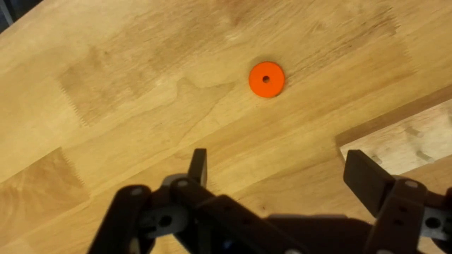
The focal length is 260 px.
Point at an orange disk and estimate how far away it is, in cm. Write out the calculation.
Pixel: (266, 78)
Opposite edges: (248, 79), (284, 79)
Apparent size = 284 - 248 = 36 px
True size ~ 3.7 cm
Depth = focal length * true size / apparent size = 260 * 3.7 / 36 = 26.7 cm
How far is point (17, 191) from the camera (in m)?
0.352
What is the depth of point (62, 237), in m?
0.357
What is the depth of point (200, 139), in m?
0.303
